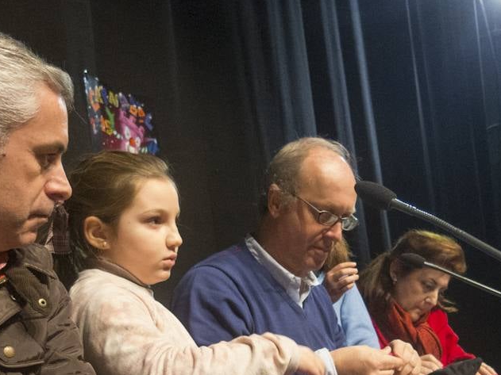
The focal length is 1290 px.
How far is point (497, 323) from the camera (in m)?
4.863
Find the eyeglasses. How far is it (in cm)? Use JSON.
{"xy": [330, 216], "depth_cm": 295.7}
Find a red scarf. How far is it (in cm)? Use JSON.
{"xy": [410, 330], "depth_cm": 393.6}
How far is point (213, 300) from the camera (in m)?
2.779
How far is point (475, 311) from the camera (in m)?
4.880
